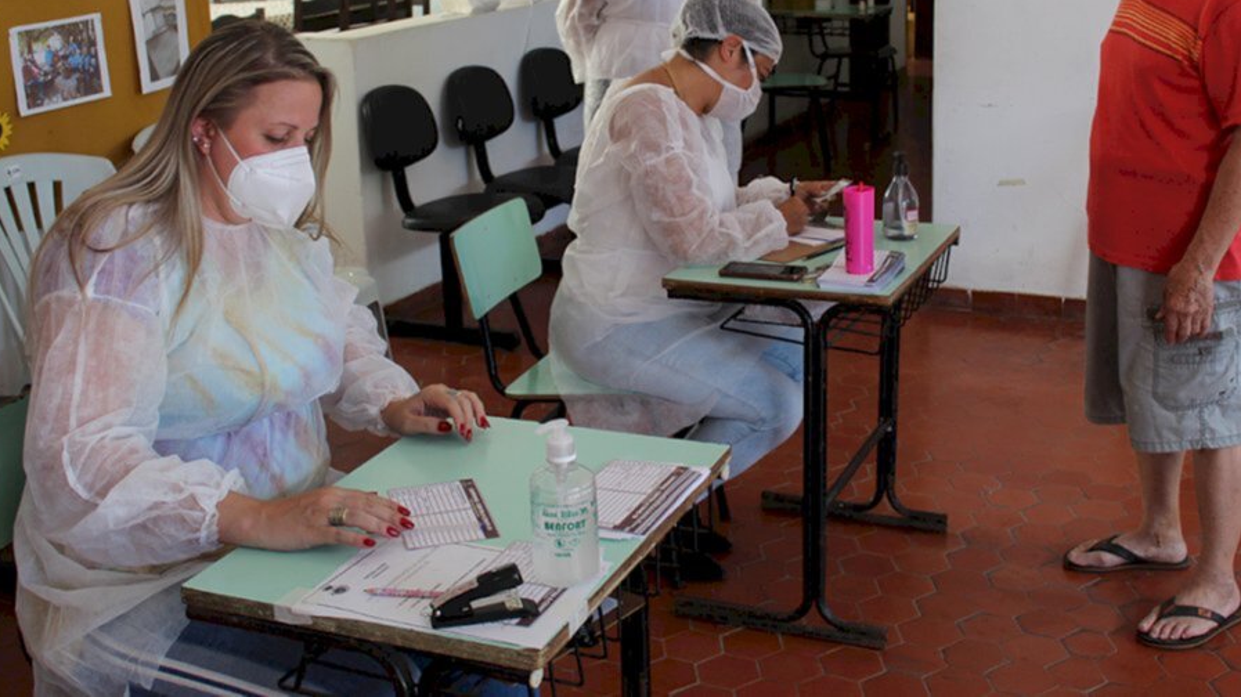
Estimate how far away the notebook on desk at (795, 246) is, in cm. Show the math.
Endpoints: (767, 261), (838, 227)
Physical size ≈ 18.0 cm
Size in pixels = √((838 − 767)² + (261 − 227)²) = 79 px
Focal length ≈ 1420 px
Depth = focal length × physical size / size in pixels = 1420 × 18.0 / 79 = 323.5 cm
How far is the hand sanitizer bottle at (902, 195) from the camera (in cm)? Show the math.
Endpoints: (900, 152), (900, 240)
Physical size ≈ 20.7 cm
Size in pixels = 240 − 152 = 88 px
Depth = focal length × physical size / size in pixels = 1420 × 20.7 / 88 = 334.0 cm
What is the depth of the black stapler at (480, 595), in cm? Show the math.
Endpoints: (430, 611), (538, 602)
Physical size ≈ 12.8 cm
Size in pixels = √((538 − 430)² + (611 − 602)²) = 108 px
Depth = focal length × physical size / size in pixels = 1420 × 12.8 / 108 = 168.3 cm
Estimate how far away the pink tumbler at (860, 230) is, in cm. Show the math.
Endpoints: (859, 183), (858, 276)
Physical size ≈ 19.5 cm
Size in pixels = √((859 − 858)² + (276 − 183)²) = 93 px
Depth = focal length × physical size / size in pixels = 1420 × 19.5 / 93 = 297.7 cm
